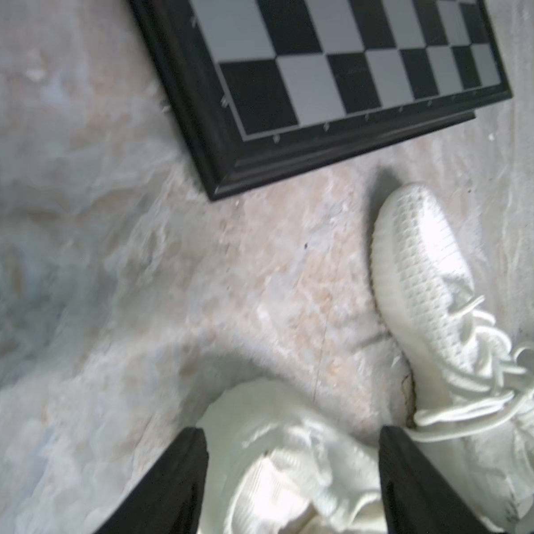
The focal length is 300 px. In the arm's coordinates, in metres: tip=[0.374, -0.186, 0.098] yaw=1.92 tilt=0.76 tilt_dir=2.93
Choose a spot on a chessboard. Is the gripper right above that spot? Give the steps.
Chessboard: at (298, 84)
Going straight down, the gripper lands at: (230, 394)
Error right in the image ≈ 0.025 m
Error up in the image ≈ 0.156 m
Image right, in the arm's axes = (cos(yaw), sin(yaw)) = (cos(1.92), sin(1.92)) = (-0.342, 0.940)
Image up, in the arm's axes = (-sin(yaw), cos(yaw)) = (-0.940, -0.342)
Move = error right × image right + error up × image up = 0.025 × (-0.342, 0.940) + 0.156 × (-0.940, -0.342) = (-0.155, -0.030) m
Target = tip + move = (0.374, -0.186) + (-0.155, -0.030) = (0.219, -0.216) m
Distance to move = √((-0.155)² + (-0.030)²) = 0.158 m
Lined up (within 0.02 m)? 0.158 ≥ 0.02, so no
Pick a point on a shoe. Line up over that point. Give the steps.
Shoe: at (479, 408)
Going straight down, the gripper lands at: (230, 394)
Error right in the image ≈ 0.149 m
Error up in the image ≈ -0.016 m
Image right, in the arm's axes = (cos(yaw), sin(yaw)) = (cos(1.92), sin(1.92)) = (-0.342, 0.940)
Image up, in the arm's axes = (-sin(yaw), cos(yaw)) = (-0.940, -0.342)
Move = error right × image right + error up × image up = 0.149 × (-0.342, 0.940) + (-0.016) × (-0.940, -0.342) = (-0.036, 0.146) m
Target = tip + move = (0.374, -0.186) + (-0.036, 0.146) = (0.338, -0.040) m
Distance to move = √((-0.036)² + 0.146²) = 0.150 m
Lined up already (within 0.02 m)? 0.150 ≥ 0.02, so no
